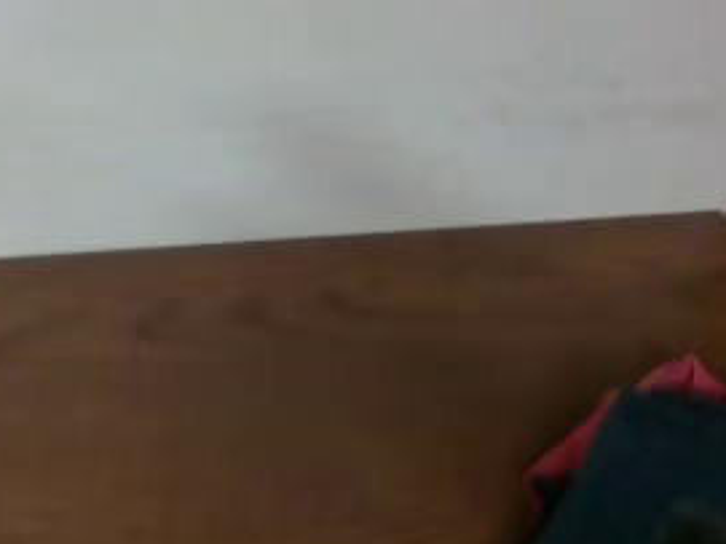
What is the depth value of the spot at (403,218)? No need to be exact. The distance from the camera to the spot at (403,218) is 33 in.
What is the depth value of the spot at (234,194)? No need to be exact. The distance from the camera to the spot at (234,194) is 30 in.
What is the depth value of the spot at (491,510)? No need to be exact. The distance from the camera to the spot at (491,510) is 26 in.
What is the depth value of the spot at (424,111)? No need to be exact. The distance from the camera to the spot at (424,111) is 29 in.
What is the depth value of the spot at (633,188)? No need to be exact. The distance from the camera to the spot at (633,188) is 34 in.
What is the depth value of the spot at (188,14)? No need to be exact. The distance from the camera to the spot at (188,14) is 25 in.
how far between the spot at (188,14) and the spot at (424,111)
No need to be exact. The distance from the spot at (188,14) to the spot at (424,111) is 9 in.
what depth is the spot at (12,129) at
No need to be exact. The spot at (12,129) is at a depth of 26 in.
